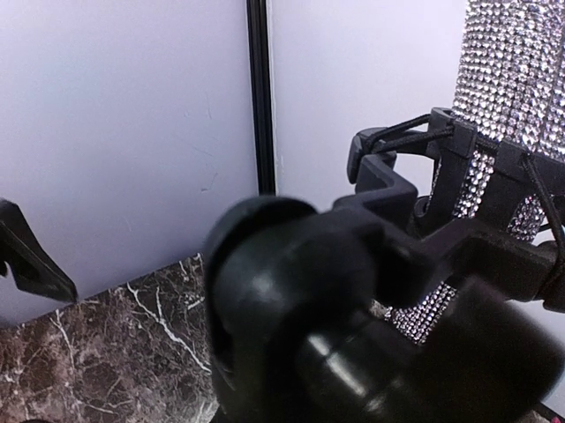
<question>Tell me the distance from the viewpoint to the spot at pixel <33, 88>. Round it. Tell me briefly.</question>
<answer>In this image, the depth of the spot at pixel <33, 88> is roughly 0.36 metres.</answer>
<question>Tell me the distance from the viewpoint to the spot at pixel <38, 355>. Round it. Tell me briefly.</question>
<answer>In this image, the depth of the spot at pixel <38, 355> is roughly 0.37 metres.</answer>
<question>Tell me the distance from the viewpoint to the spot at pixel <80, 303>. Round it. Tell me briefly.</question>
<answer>In this image, the depth of the spot at pixel <80, 303> is roughly 0.48 metres.</answer>
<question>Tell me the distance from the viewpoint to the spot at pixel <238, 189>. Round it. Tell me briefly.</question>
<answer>In this image, the depth of the spot at pixel <238, 189> is roughly 0.69 metres.</answer>
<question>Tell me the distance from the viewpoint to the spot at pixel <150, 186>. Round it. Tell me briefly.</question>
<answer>In this image, the depth of the spot at pixel <150, 186> is roughly 0.56 metres.</answer>
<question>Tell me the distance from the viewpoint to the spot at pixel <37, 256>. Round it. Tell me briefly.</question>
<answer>In this image, the depth of the spot at pixel <37, 256> is roughly 0.14 metres.</answer>
